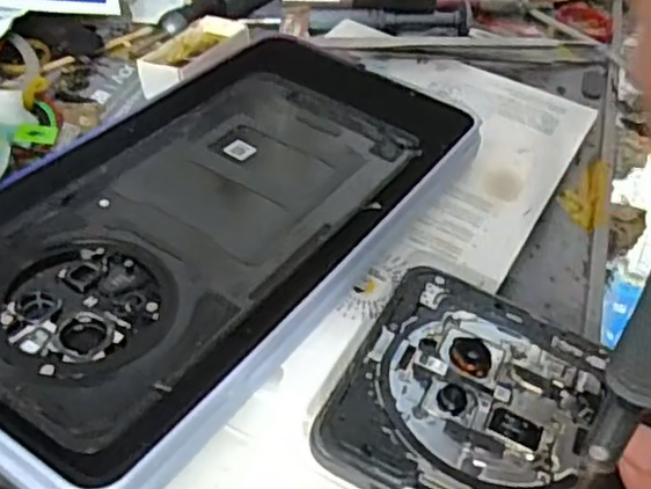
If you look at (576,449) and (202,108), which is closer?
(576,449)

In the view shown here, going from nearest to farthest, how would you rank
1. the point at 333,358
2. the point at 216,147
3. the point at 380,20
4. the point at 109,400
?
the point at 109,400, the point at 333,358, the point at 216,147, the point at 380,20

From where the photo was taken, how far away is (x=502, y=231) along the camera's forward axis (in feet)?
0.830

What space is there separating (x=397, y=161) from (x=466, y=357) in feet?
0.281

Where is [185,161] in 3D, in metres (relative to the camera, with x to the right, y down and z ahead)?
(-0.045, -0.027, 0.246)

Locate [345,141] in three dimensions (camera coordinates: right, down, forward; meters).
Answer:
(0.007, -0.035, 0.264)

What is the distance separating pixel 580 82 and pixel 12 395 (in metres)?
0.271

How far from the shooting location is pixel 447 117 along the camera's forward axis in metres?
0.273

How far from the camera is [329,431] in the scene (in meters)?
0.172

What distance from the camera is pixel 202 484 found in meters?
0.178

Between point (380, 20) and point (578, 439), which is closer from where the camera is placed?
point (578, 439)

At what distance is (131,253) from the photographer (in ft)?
0.700

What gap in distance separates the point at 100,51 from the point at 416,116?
0.138 meters

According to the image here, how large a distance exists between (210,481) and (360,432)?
0.124 ft

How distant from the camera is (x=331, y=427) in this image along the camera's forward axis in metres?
0.173

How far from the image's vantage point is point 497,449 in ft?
0.576

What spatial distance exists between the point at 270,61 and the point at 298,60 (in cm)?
1.1

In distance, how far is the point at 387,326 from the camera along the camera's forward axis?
0.201 m

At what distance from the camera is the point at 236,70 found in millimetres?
286

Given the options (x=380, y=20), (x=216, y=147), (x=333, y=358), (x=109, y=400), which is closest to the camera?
(x=109, y=400)

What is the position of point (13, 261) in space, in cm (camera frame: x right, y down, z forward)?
(-8.4, 0.5, 20.7)

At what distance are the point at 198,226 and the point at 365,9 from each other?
16.9cm
